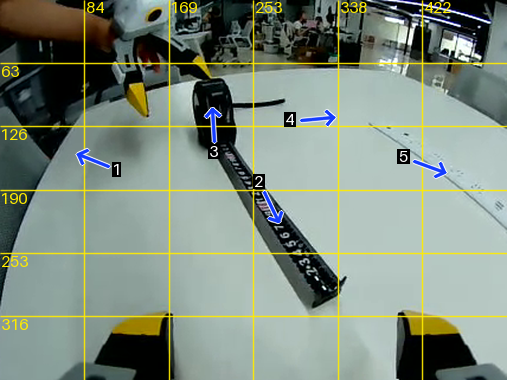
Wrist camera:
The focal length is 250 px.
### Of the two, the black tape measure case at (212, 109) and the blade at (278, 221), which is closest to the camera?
The blade.

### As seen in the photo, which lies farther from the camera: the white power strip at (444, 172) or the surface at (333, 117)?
The surface at (333, 117).

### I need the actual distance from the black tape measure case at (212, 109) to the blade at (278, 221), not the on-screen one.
7 inches.

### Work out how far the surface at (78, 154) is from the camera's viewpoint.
14 inches.

